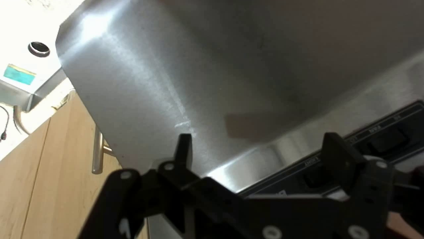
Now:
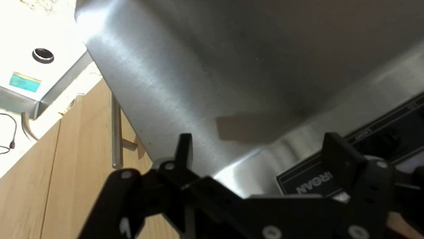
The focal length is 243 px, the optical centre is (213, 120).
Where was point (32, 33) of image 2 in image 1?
[29, 26]
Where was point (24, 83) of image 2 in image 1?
[18, 76]
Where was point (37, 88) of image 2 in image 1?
[31, 81]
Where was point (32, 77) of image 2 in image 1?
[27, 70]
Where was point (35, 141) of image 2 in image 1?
[26, 135]
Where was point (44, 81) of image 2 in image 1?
[39, 74]
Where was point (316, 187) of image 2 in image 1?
hidden
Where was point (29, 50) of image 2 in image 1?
[25, 44]
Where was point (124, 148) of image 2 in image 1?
[106, 154]
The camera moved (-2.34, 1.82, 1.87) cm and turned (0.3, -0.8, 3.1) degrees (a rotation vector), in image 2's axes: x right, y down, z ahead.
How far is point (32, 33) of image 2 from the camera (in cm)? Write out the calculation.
Match in image 1: (29, 26)
Lens distortion: small
Corrected for the turn = (29, 26) rotated by (-0.3, 0.8, -3.1) degrees = (30, 38)
Parallax in y = 38 - 33 = 5 px, too small to triangulate
Depth ≈ 103.1 cm
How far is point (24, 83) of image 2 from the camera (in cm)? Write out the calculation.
Match in image 1: (18, 76)
Lens distortion: small
Corrected for the turn = (18, 76) rotated by (-0.3, 0.8, -3.1) degrees = (22, 88)
Parallax in y = 88 - 83 = 5 px, too small to triangulate
Depth ≈ 118.7 cm
